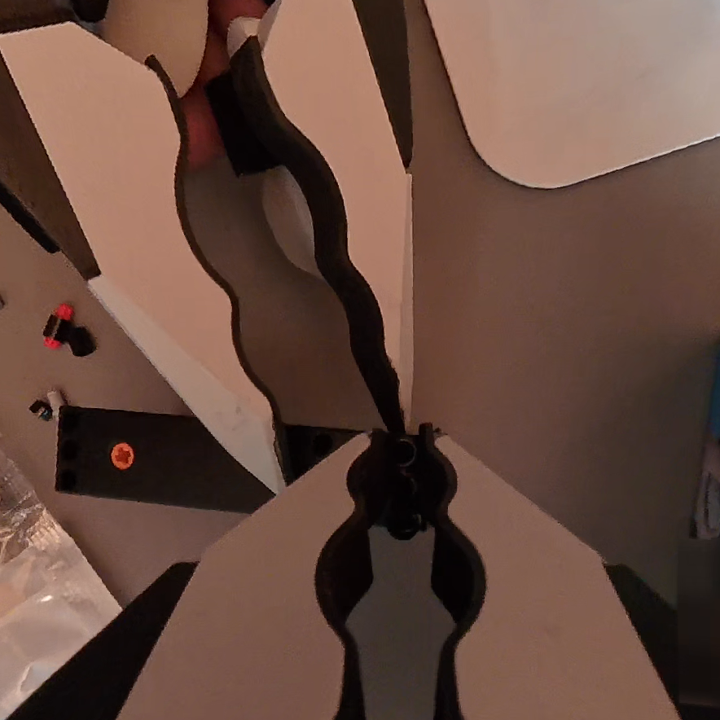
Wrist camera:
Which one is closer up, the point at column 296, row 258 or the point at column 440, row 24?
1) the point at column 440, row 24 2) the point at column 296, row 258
2

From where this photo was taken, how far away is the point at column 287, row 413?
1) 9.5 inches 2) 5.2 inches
1

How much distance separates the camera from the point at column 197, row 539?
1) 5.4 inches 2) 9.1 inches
2

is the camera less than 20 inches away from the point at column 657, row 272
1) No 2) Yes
2

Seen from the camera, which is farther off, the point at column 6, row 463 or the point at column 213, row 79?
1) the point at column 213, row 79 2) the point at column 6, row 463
2

